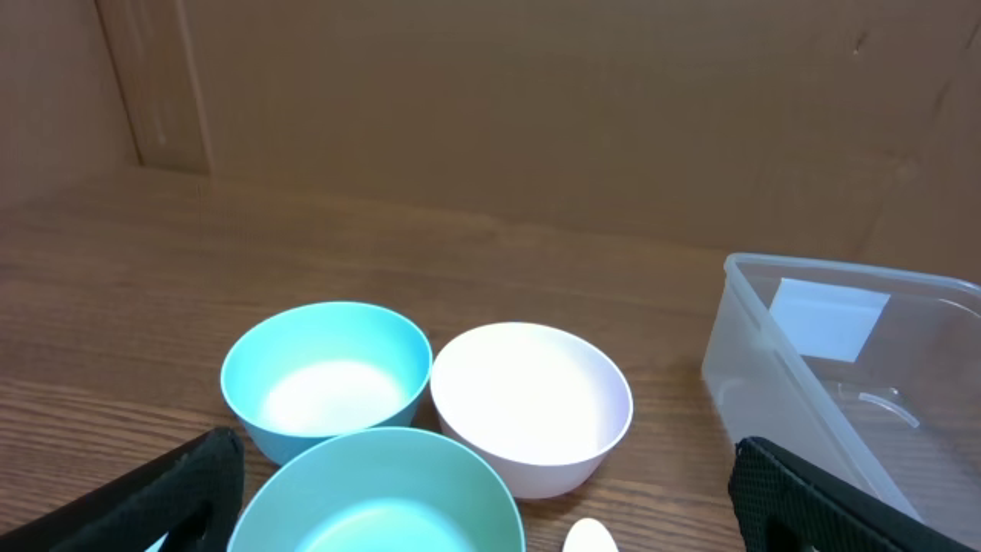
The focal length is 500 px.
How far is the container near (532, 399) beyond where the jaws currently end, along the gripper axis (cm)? 20.0 cm
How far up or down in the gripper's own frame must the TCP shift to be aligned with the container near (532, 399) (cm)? down by 15.3 cm
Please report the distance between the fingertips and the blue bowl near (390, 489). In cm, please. 18.7 cm
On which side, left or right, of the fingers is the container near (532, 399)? right
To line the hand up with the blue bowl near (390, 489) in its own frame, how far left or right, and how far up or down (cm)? left by 5.3 cm / down by 14.0 cm
